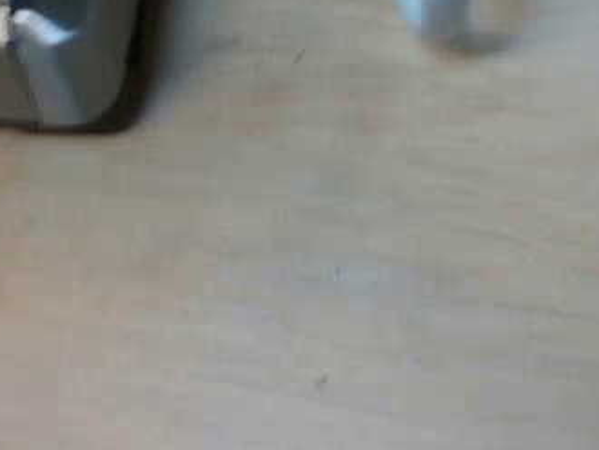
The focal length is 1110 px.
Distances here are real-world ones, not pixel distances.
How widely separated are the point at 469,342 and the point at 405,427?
0.107ft

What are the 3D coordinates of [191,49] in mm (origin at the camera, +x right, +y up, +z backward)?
(-39, 63, -395)

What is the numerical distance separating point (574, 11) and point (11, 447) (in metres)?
0.23

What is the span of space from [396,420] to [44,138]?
0.521 ft

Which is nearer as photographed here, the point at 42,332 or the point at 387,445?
the point at 387,445

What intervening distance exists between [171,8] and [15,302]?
12.1cm

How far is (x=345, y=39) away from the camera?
388 millimetres

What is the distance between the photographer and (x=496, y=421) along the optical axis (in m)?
0.33

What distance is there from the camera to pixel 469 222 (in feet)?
1.16

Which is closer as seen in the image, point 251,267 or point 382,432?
point 382,432

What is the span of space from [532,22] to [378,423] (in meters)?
0.15

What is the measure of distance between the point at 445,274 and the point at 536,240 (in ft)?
0.10

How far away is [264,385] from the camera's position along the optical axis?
13.39 inches

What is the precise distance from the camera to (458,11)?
1.121 ft

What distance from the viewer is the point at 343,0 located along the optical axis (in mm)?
395

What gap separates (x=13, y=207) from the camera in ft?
1.24

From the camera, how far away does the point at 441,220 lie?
1.162 ft

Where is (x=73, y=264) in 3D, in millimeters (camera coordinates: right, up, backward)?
(-75, -13, -366)

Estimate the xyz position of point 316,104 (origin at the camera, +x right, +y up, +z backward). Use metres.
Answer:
(0.006, 0.041, -0.379)

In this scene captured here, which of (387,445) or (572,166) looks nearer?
(387,445)

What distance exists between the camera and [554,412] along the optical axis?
1.064 feet
